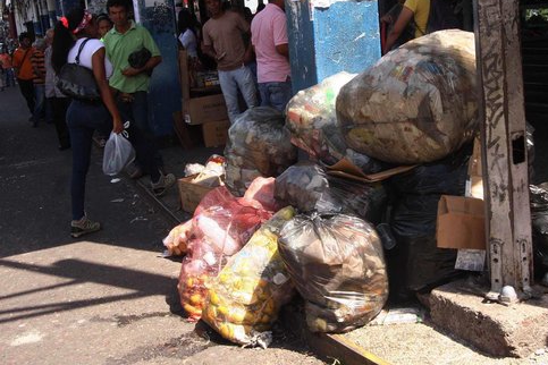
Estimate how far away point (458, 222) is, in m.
3.459
